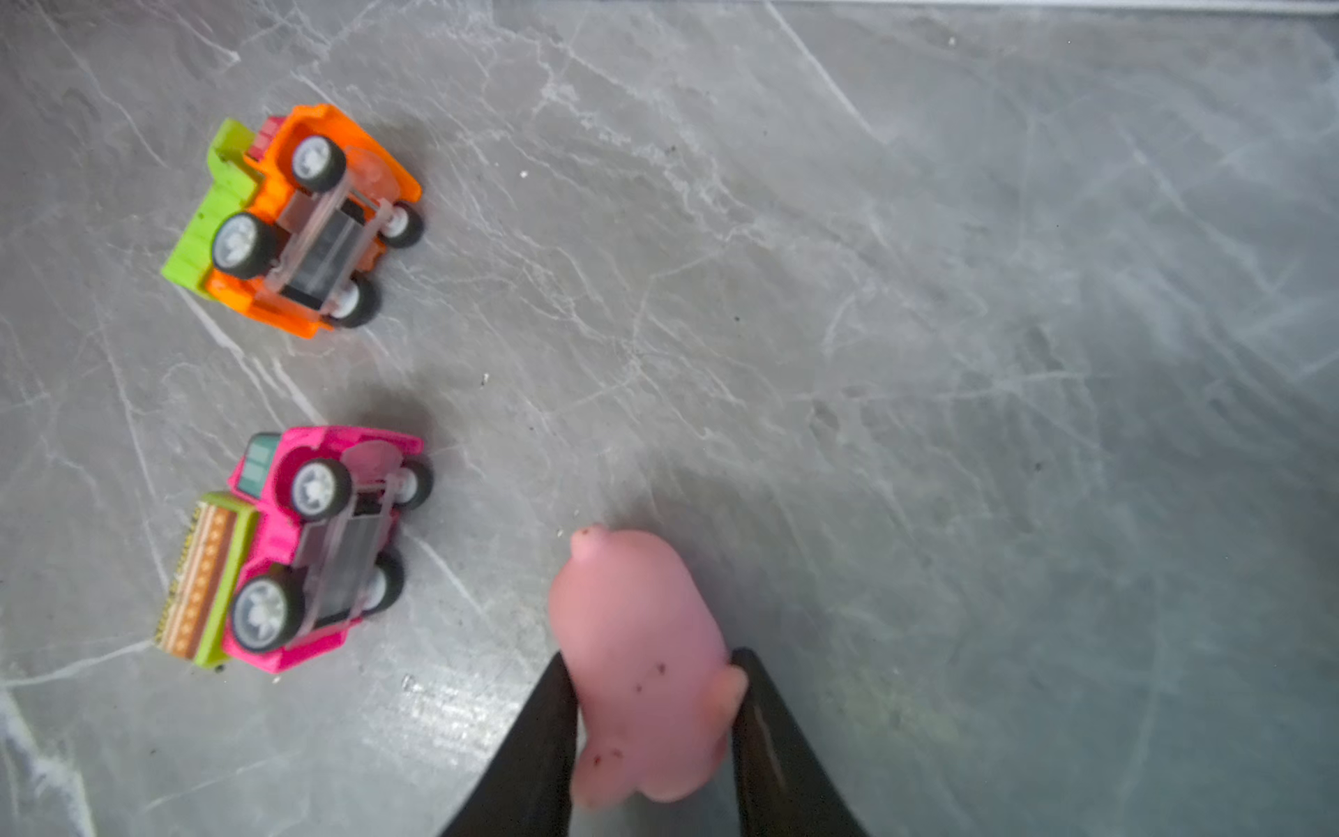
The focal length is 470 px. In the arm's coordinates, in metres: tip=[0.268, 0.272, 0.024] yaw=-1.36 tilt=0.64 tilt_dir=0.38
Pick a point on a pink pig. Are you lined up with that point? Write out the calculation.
Pink pig: at (642, 653)
Where the gripper would land if lowered straight down: (647, 672)
Offset right in the image ≈ 0.001 m
Offset up in the image ≈ 0.008 m
Image right, in the arm's axes = (cos(yaw), sin(yaw)) = (cos(-1.36), sin(-1.36)) = (0.209, -0.978)
Image up, in the arm's axes = (-sin(yaw), cos(yaw)) = (0.978, 0.209)
Move = offset right × image right + offset up × image up = 0.001 × (0.209, -0.978) + 0.008 × (0.978, 0.209) = (0.008, 0.001) m
Goal = tip + move = (0.268, 0.272) + (0.008, 0.001) = (0.276, 0.273) m
Distance to move = √(0.008² + 0.001²) = 0.008 m
Lined up (within 0.02 m)? 0.008 < 0.02, so yes
